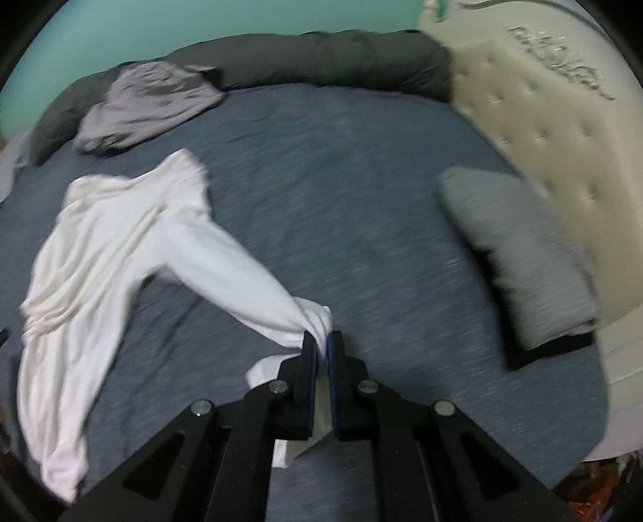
> Find how much deeper the spot at pixel <350, 312> is than the spot at pixel <355, 450> in this image.
A) 28.7 centimetres
B) 7.6 centimetres
C) 14.8 centimetres
B
> What's the distance from my viewpoint to the spot at pixel <233, 317>?
A) 50.2 centimetres
B) 25.6 centimetres
C) 70.4 centimetres
D) 35.8 centimetres
B
> Please verify whether the lens is less than 90 centimetres from the spot at pixel <497, 144>.
A) Yes
B) No
A
> Who's farther from the camera here, the spot at pixel <526, 349> or the spot at pixel <375, 232>?
A) the spot at pixel <375, 232>
B) the spot at pixel <526, 349>
A
> What's the camera's distance to the spot at pixel <156, 177>?
A) 33.0 centimetres
B) 20.1 centimetres
A
> Based on this photo, what's the distance between the spot at pixel <156, 177> and the spot at pixel <350, 312>?
A) 21.0 centimetres
B) 38.2 centimetres
B
> how far apart the spot at pixel <233, 317> and the spot at pixel <526, 349>
A) 20.5 centimetres
B) 55.2 centimetres
C) 33.7 centimetres
D) 90.5 centimetres
C
